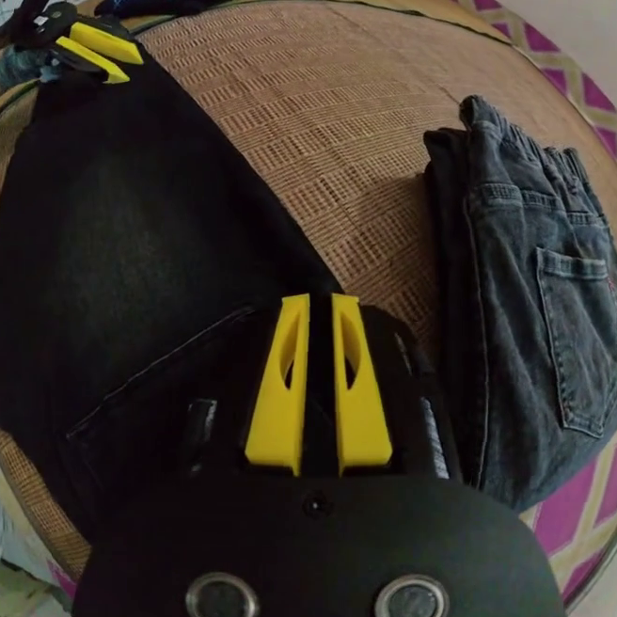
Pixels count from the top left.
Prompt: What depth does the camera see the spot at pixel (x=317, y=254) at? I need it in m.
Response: 0.230 meters

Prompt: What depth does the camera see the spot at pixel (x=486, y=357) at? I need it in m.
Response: 0.183 meters

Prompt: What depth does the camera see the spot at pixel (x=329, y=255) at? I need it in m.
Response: 0.250 meters

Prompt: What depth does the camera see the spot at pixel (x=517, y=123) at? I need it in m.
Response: 0.419 meters

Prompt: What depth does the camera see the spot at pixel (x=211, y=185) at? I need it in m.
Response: 0.236 meters

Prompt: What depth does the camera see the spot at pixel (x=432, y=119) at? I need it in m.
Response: 0.338 meters

